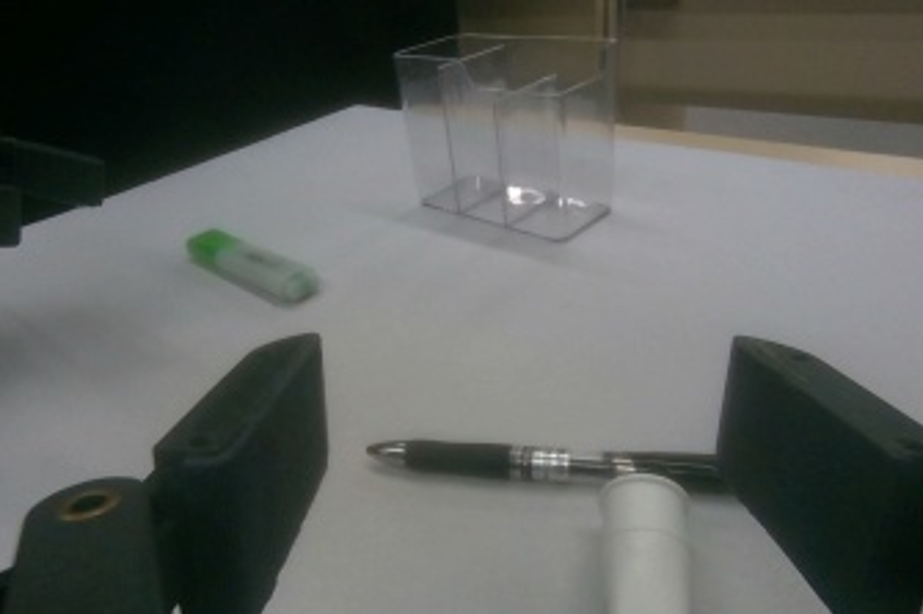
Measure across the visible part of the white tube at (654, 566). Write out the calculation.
Actual span ≈ 2.1 cm
Edge pixels: (603, 568), (686, 566)
Span in the image = sqrt((686 - 603)^2 + (568 - 566)^2) = 83 px
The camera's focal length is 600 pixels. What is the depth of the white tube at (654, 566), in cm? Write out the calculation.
Depth = focal length * actual span / span in the image = 600 * 2.1 / 83 = 15.2 cm
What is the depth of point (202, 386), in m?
0.280
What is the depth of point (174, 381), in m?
0.287
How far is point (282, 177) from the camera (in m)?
0.512
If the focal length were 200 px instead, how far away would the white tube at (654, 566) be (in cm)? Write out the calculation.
Depth = focal length * actual span / span in the image = 200 * 2.1 / 83 = 5.1 cm
